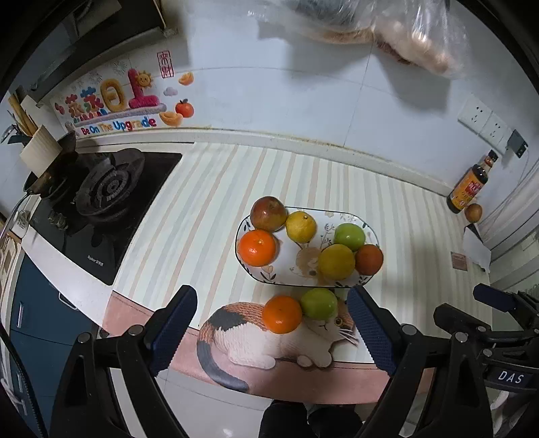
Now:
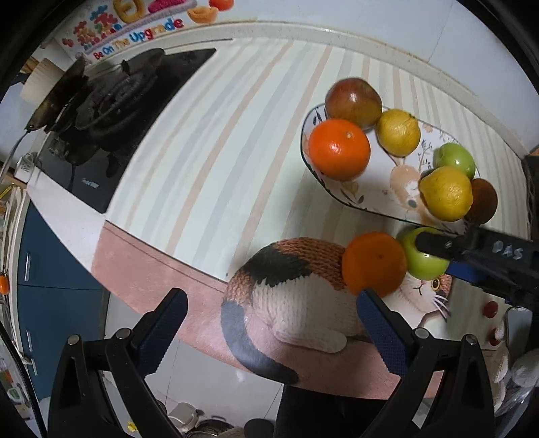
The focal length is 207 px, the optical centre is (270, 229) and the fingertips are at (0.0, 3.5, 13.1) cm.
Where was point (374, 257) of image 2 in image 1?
[277, 311]
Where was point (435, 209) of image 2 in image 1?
[326, 275]
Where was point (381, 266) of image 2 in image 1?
[281, 315]
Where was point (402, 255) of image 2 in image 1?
[298, 308]
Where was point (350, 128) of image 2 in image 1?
[261, 237]
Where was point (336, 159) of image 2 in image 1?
[253, 257]
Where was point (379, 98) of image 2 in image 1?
[284, 208]
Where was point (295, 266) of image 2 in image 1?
[237, 318]
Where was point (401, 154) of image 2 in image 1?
[304, 242]
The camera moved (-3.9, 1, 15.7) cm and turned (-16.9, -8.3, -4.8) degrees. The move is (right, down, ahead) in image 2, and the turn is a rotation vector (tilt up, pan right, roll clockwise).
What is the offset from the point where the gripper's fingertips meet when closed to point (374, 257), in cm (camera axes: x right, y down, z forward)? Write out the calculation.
Match in image 1: (277, 311)
Lens distortion: too large to triangulate
Estimated depth ≈ 15.4 cm
Right of the camera ≈ 8.5 cm
Down from the camera ≈ 2.4 cm
Offset = (right, down, depth) - fingertips = (8.5, 2.4, 15.4) - (0.0, 3.5, 13.1) = (8.5, -1.1, 2.3) cm
Between the fingers? no
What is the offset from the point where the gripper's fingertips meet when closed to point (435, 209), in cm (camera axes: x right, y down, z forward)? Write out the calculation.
Match in image 1: (326, 275)
Lens distortion: too large to triangulate
Estimated depth ≈ 16.9 cm
Right of the camera ≈ 17.5 cm
Down from the camera ≈ -2.1 cm
Offset = (right, down, depth) - fingertips = (17.5, -2.1, 16.9) - (0.0, 3.5, 13.1) = (17.5, -5.6, 3.8) cm
Between the fingers? no
